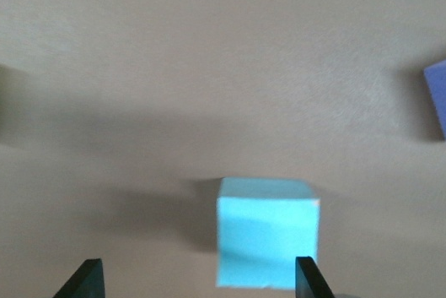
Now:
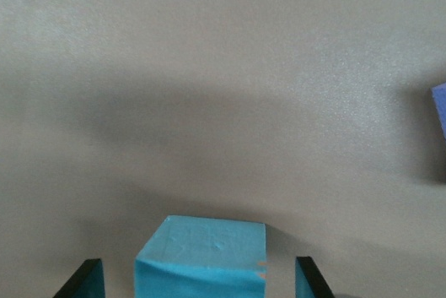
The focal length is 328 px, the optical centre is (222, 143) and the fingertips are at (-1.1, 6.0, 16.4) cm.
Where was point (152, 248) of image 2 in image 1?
[229, 193]
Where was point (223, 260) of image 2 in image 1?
[285, 195]
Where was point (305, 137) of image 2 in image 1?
[329, 111]
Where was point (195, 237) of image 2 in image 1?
[255, 186]
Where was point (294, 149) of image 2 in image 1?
[320, 122]
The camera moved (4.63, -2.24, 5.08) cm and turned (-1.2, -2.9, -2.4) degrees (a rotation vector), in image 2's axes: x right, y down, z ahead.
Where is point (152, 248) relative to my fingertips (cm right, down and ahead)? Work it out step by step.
Same point in image 1: (229, 193)
Lens distortion: small
Without the rotation = (229, 193) rotated by (1.2, 2.9, 2.4) degrees = (244, 187)
Parallax in x = 244 - 152 = 92 px
Pixels from centre = 244 - 222 = 22 px
Depth = (focal length * move right - pixels from centre * move ahead) / parallax = (328 * 4.63 - 22 * 5.08) / 92 = (1518.64 - 111.76) / 92 = 1406.88 / 92 = 15.3 cm
Right of the camera = (x - centre x) * depth / focal length = (152 - 222) * 15.3 / 328 = -3.3 cm
Down from the camera = (y - centre y) * depth / focal length = (248 - 143) * 15.3 / 328 = 4.9 cm
Offset = (right, down, depth) - fingertips = (-3.3, 4.9, 15.3) - (-1.1, 6.0, 16.4) = (-2.2, -1.1, -1.1) cm
Between the fingers? maybe
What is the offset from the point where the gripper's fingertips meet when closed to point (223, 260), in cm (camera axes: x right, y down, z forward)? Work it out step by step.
Same point in image 1: (285, 195)
Lens distortion: small
Without the rotation = (285, 195) rotated by (1.2, 2.9, 2.4) degrees = (300, 191)
Parallax in x = 300 - 223 = 77 px
Pixels from centre = 300 - 222 = 78 px
Depth = (focal length * move right - pixels from centre * move ahead) / parallax = (328 * 4.63 - 78 * 5.08) / 77 = (1518.64 - 396.24) / 77 = 1122.4 / 77 = 14.6 cm
Right of the camera = (x - centre x) * depth / focal length = (223 - 222) * 14.6 / 328 = 0.0 cm
Down from the camera = (y - centre y) * depth / focal length = (260 - 143) * 14.6 / 328 = 5.2 cm
Offset = (right, down, depth) - fingertips = (0.0, 5.2, 14.6) - (-1.1, 6.0, 16.4) = (1.1, -0.8, -1.8) cm
Between the fingers? yes
